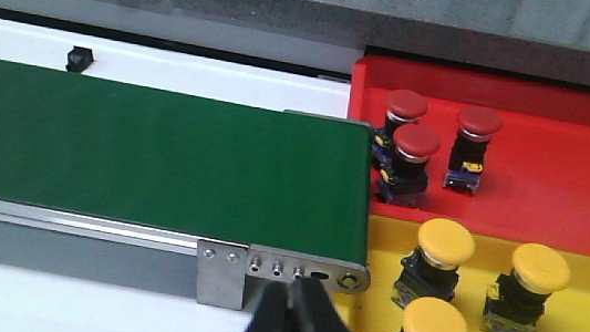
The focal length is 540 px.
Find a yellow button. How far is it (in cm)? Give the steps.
Location: (434, 325)
Endpoints: (403, 328), (467, 328)
Size in pixels = 467 - 403 = 64 px
True size ≈ 3.7 cm
Distance from the camera = focal length · true size / size in pixels = 540 · 3.7 / 64 = 31.2 cm
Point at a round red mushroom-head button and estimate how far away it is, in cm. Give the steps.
Location: (484, 121)
Endpoints: (458, 120), (501, 120)
Size in pixels = 501 - 458 = 43 px
True size ≈ 3.7 cm
Distance from the camera = focal length · true size / size in pixels = 540 · 3.7 / 43 = 46.5 cm
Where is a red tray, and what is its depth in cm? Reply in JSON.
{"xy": [565, 176], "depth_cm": 54.7}
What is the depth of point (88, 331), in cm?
36.9
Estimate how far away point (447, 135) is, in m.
0.575
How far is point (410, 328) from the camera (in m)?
0.311
